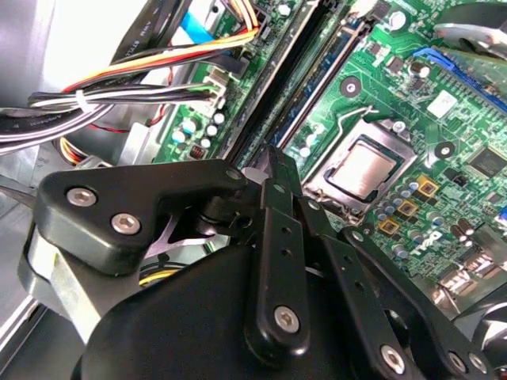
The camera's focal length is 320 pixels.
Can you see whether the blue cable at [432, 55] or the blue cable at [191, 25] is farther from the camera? The blue cable at [432, 55].
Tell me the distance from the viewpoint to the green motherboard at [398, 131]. 18.7 cm.
